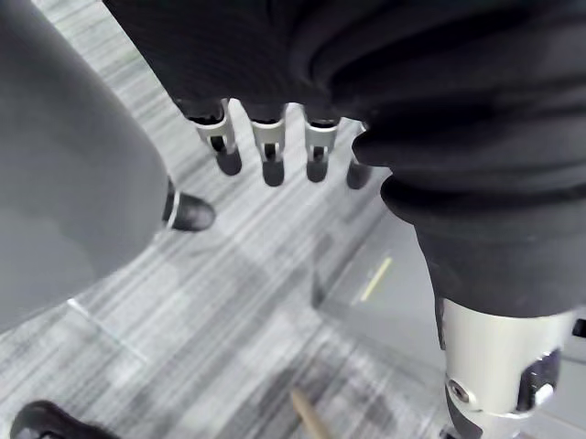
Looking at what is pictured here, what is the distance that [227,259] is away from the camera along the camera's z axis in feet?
1.794

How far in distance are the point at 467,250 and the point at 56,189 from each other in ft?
0.576

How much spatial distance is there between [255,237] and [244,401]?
1.043ft

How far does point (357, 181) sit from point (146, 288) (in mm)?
451

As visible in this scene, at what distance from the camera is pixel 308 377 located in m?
0.586

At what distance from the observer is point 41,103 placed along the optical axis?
12.8cm

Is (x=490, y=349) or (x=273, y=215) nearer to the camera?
(x=490, y=349)

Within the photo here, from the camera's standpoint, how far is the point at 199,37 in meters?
0.073

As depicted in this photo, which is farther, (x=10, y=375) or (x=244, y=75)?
(x=10, y=375)

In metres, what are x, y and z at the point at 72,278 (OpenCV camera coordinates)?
(-0.122, 0.026, 0.150)

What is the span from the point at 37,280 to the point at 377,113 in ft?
0.556

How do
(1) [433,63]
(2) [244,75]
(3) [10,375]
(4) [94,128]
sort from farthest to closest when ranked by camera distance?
1. (3) [10,375]
2. (4) [94,128]
3. (2) [244,75]
4. (1) [433,63]

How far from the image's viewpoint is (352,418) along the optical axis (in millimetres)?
621

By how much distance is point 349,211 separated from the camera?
2.115 ft

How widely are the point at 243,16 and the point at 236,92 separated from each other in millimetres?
35

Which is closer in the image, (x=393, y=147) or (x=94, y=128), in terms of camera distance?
(x=393, y=147)

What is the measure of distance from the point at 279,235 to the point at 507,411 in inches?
19.52

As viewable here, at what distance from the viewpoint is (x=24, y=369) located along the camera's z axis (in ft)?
1.448

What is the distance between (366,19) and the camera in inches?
2.07

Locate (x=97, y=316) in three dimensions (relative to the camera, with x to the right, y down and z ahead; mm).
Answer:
(-346, 147, 475)

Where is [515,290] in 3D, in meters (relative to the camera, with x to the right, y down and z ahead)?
(0.052, 0.014, 0.067)

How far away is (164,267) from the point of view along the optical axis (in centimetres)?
50.8

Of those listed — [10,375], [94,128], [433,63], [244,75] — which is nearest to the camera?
[433,63]
